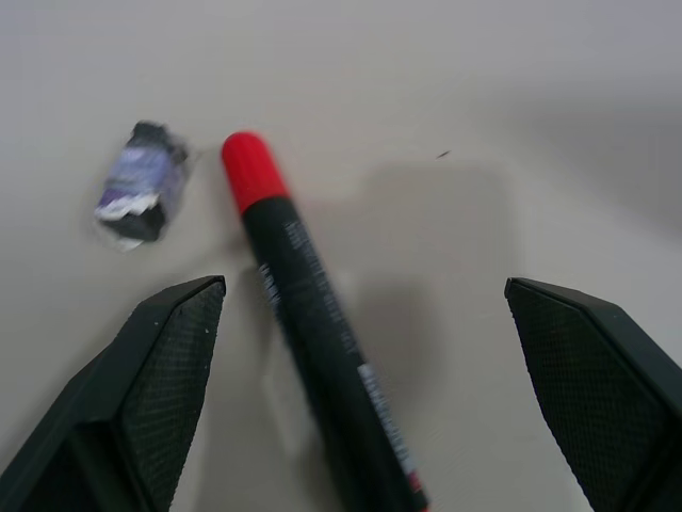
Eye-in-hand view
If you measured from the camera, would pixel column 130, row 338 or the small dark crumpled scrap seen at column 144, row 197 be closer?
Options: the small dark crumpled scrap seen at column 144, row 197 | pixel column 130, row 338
pixel column 130, row 338
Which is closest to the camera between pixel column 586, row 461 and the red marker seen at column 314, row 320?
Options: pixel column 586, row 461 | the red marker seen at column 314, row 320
pixel column 586, row 461
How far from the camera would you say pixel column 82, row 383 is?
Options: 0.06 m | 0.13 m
0.06 m
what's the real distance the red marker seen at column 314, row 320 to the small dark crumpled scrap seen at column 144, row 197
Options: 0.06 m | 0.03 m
0.06 m
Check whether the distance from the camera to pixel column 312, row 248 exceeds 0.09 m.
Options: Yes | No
Yes
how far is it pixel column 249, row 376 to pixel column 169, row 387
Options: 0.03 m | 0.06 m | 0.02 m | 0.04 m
0.04 m
